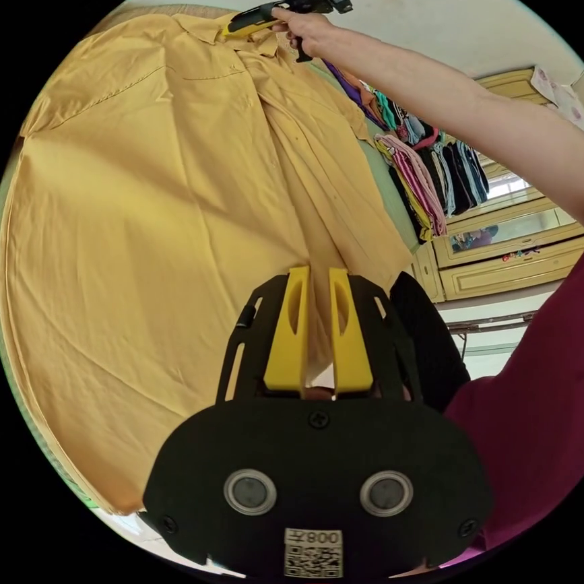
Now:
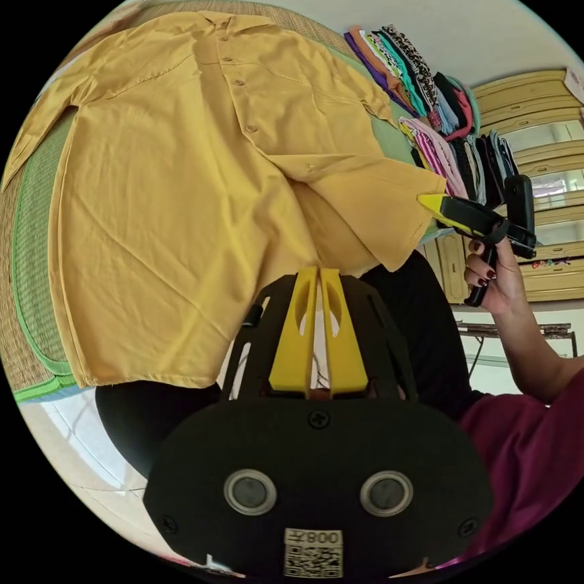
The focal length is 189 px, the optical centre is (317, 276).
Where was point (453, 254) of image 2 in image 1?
[424, 258]
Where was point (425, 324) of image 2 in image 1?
[427, 348]
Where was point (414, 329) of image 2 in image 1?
[419, 355]
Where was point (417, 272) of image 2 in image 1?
[413, 298]
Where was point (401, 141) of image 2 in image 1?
[379, 160]
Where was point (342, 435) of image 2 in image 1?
on the gripper
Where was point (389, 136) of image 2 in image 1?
[369, 157]
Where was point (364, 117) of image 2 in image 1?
[350, 141]
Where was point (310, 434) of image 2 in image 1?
on the gripper
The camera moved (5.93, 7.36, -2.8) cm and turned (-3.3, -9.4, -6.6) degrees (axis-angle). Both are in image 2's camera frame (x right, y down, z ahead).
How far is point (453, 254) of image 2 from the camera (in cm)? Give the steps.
In image 1: (424, 258)
Lens distortion: too large to triangulate
Depth ≈ 161.6 cm
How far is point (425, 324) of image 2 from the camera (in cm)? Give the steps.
In image 1: (427, 348)
Lens distortion: too large to triangulate
Depth ≈ 37.3 cm
